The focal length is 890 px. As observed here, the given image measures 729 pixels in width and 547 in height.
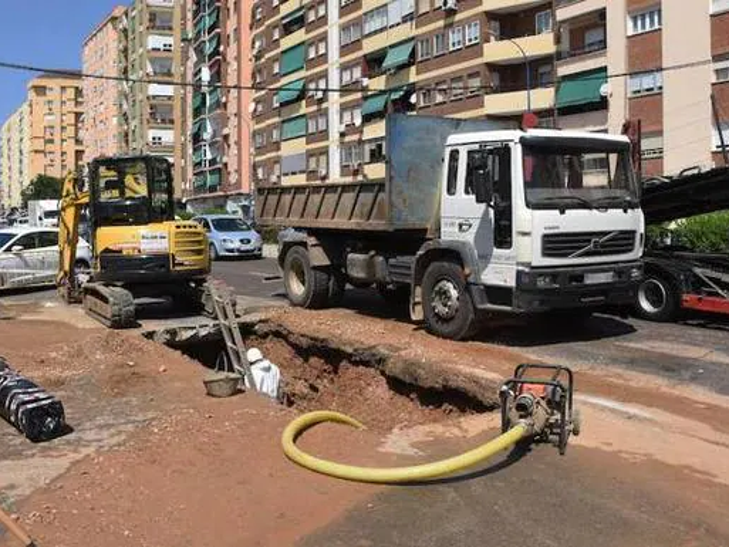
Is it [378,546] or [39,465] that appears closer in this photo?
[378,546]

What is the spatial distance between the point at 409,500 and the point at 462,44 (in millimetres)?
44833

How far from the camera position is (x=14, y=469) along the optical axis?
6.64 meters

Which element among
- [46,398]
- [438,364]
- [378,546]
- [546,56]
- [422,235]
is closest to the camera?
[378,546]

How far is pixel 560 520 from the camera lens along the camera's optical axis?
17.8 feet

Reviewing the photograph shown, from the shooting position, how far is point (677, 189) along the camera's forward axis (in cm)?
1399

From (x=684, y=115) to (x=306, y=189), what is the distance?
23.8 meters

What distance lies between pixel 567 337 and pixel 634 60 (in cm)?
2740

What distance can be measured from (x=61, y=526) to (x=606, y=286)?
317 inches

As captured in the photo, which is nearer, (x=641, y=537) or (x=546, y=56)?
(x=641, y=537)

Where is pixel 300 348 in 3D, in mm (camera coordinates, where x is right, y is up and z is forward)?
(-995, -1171, 13901)

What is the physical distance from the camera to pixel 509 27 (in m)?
46.7

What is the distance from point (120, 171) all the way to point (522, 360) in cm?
810

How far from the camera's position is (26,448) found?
7275mm

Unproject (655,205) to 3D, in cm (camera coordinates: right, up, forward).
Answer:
(466, 109, 1440)

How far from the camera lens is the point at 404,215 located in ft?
42.5

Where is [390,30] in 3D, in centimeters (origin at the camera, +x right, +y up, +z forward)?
(160, 1525, 5619)

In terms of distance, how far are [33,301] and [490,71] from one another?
33.0 metres

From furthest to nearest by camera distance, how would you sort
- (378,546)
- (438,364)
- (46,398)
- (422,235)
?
(422,235), (438,364), (46,398), (378,546)

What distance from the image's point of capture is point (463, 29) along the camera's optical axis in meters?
48.0

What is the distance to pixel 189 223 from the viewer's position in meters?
15.5

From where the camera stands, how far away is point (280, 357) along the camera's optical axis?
14302 millimetres

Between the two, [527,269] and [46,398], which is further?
[527,269]
